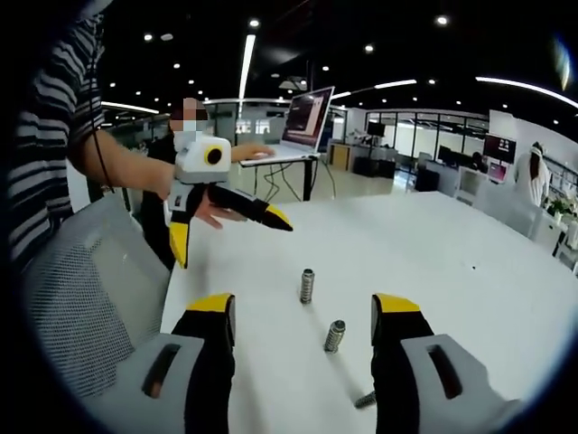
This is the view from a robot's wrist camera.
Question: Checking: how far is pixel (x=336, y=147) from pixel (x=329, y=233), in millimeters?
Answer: About 5075 mm, straight-line.

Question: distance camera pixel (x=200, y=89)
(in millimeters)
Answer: Roughly 4147 mm.

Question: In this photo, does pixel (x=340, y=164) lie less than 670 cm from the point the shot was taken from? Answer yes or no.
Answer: Yes

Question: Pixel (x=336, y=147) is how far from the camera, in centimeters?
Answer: 504.2 cm or so.

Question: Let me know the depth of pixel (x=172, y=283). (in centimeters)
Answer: I'd say 25.5 cm.

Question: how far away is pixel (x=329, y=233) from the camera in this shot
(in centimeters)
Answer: About 44.2 cm.

